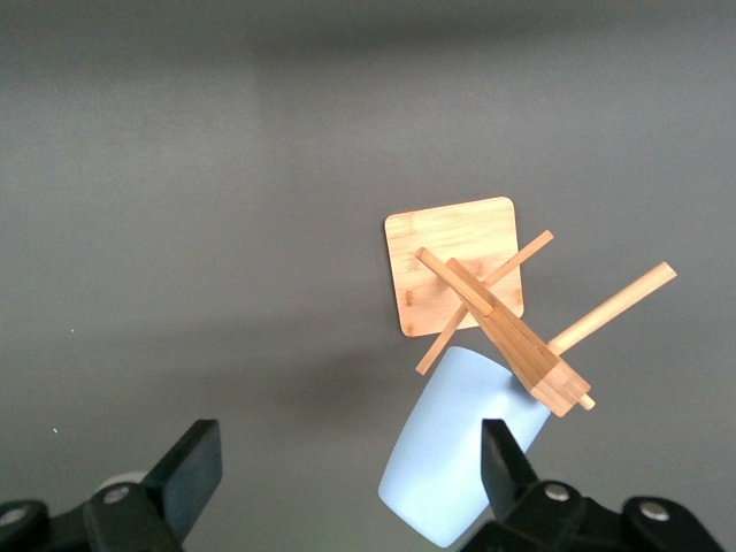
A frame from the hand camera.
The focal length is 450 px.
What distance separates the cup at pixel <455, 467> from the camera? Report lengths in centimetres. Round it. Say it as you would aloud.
twenty-six centimetres
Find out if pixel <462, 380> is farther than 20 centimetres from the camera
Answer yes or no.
yes
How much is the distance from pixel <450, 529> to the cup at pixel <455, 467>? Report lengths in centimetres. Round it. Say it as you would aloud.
four centimetres
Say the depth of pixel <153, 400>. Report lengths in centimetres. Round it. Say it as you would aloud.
sixty-one centimetres
